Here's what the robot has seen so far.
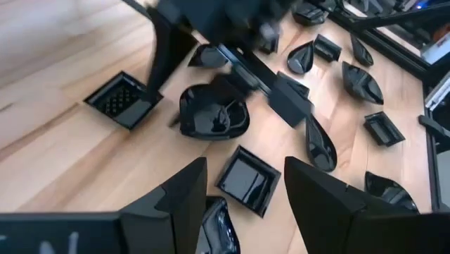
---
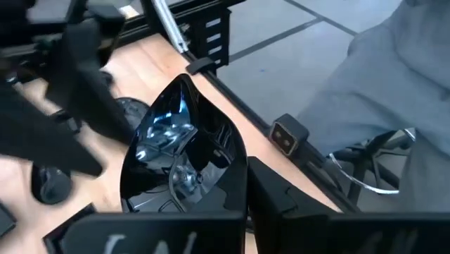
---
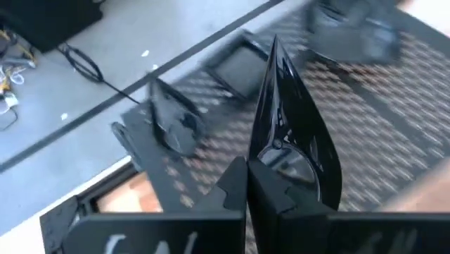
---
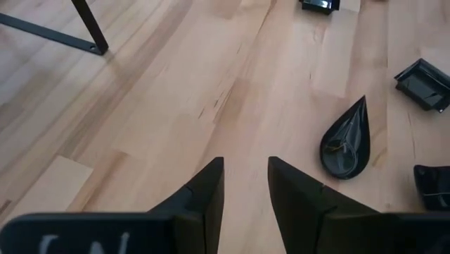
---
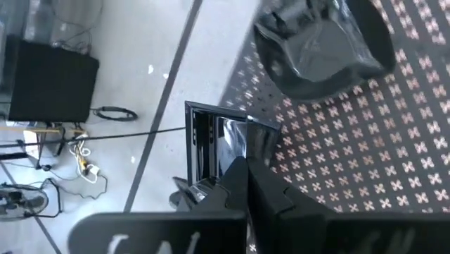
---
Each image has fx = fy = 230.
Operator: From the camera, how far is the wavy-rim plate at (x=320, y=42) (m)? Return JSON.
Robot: {"estimate_m": 0.189}
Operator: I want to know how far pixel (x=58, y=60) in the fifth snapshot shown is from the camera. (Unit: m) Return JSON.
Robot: {"estimate_m": 1.765}
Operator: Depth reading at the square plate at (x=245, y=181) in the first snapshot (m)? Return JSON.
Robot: {"estimate_m": 0.265}
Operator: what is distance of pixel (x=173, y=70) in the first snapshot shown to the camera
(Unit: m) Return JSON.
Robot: {"estimate_m": 0.213}
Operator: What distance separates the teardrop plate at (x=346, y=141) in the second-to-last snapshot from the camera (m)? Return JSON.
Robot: {"estimate_m": 0.233}
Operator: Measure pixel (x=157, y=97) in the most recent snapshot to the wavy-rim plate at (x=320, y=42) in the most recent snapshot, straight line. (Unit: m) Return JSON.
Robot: {"estimate_m": 1.568}
